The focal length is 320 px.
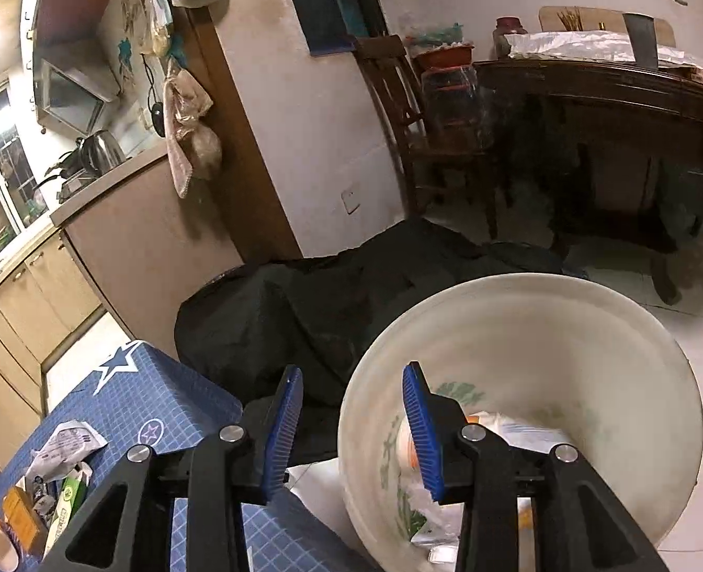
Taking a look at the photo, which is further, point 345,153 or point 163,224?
point 345,153

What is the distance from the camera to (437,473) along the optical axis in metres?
0.065

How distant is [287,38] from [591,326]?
1087 mm

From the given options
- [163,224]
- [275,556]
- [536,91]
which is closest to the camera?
[275,556]

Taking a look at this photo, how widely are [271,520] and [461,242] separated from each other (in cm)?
104.8

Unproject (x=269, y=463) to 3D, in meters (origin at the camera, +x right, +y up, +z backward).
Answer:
(-0.021, -0.044, -0.069)

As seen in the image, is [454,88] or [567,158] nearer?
[567,158]

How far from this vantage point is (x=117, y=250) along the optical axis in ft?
2.594

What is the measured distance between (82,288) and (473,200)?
8.602 ft

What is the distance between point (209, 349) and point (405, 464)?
63.0cm

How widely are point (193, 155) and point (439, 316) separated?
2.627ft

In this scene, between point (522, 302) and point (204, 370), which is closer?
point (522, 302)

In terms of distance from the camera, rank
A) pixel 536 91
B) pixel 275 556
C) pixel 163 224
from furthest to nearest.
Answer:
pixel 163 224, pixel 536 91, pixel 275 556

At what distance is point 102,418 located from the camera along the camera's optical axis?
0.304 m

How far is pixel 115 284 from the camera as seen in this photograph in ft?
2.640

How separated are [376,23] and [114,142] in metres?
1.447

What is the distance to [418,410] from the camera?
0.093m

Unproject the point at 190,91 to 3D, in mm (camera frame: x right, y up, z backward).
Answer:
(-437, 525, -674)

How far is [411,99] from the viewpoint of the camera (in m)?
1.315

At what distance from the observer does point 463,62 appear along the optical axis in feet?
3.983

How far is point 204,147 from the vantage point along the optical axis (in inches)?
29.15

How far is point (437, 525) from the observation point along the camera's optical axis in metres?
0.204

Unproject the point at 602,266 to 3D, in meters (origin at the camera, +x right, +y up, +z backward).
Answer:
(0.924, 0.072, -0.914)
